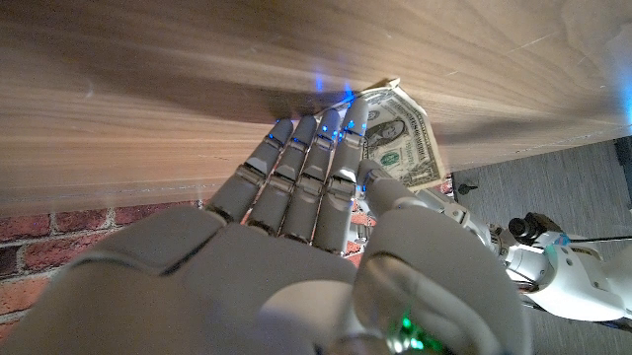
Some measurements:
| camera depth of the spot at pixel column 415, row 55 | 0.116 metres |
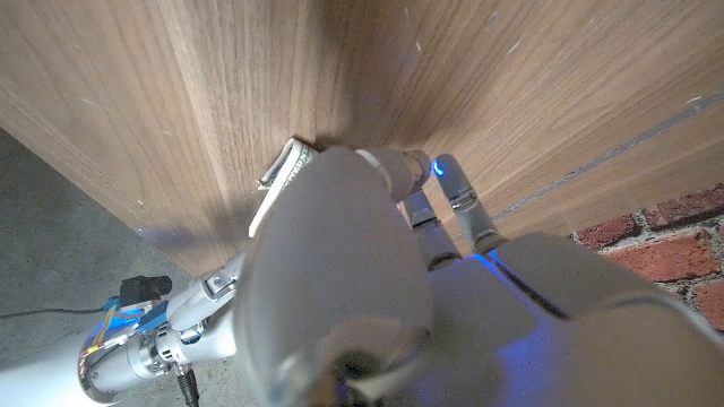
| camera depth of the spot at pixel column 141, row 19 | 0.108 metres |
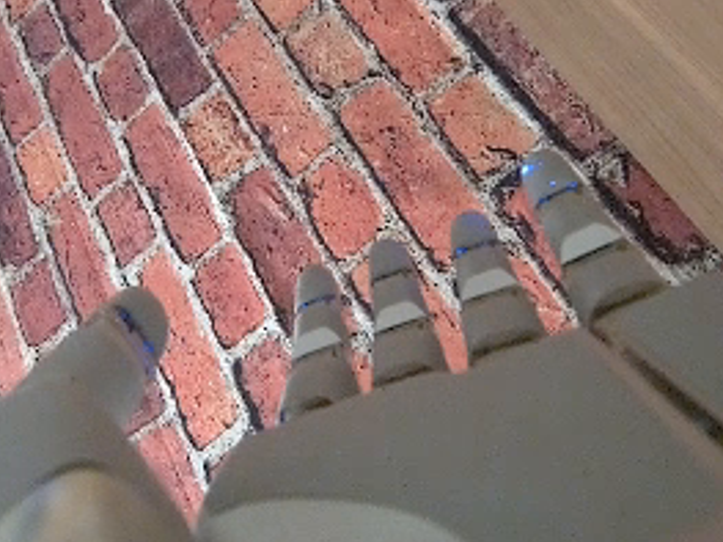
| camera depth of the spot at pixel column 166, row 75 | 0.670 metres |
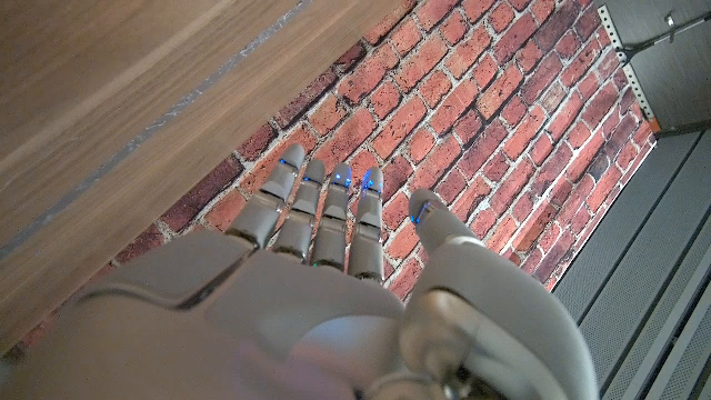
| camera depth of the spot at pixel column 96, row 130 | 0.221 metres |
